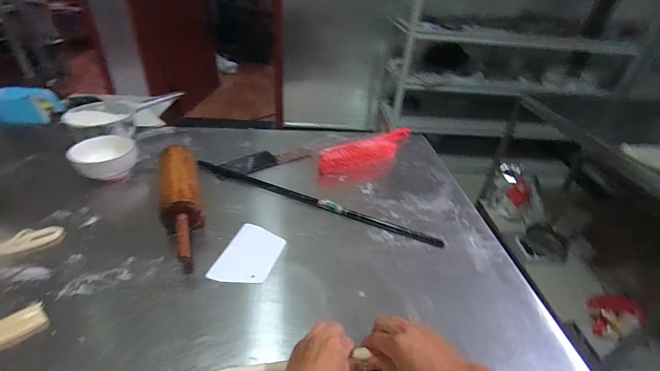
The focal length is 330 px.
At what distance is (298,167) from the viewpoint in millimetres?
932

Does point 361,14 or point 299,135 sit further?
point 361,14

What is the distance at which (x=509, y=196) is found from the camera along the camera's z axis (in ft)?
5.975

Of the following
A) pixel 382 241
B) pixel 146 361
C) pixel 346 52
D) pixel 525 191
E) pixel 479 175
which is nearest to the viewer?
pixel 146 361

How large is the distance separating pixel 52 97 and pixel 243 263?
113.4 centimetres

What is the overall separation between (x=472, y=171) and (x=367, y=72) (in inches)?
47.61

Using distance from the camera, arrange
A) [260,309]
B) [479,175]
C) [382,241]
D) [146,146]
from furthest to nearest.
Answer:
[479,175] > [146,146] > [382,241] > [260,309]

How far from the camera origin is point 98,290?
1.836 feet

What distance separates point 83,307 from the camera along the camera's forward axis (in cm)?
53.0

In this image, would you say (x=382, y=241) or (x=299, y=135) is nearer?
(x=382, y=241)

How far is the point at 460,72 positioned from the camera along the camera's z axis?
2.549m

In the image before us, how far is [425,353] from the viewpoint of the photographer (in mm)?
418

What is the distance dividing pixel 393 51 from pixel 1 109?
235.9cm

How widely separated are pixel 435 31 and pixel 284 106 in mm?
1337

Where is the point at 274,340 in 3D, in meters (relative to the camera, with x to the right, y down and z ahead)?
(-0.086, 0.243, 0.513)

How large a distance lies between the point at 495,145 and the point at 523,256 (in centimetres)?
68.3

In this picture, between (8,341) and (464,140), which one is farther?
(464,140)

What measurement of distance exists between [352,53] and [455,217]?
2183 mm

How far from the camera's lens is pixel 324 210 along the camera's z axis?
76.3cm

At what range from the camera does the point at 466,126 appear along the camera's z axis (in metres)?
2.320

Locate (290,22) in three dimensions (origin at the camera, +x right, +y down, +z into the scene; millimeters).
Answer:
(-298, -1230, 2479)

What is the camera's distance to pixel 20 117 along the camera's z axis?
1.110 metres

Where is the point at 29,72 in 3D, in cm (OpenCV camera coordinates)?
(-140.3, -53.0, 153.2)
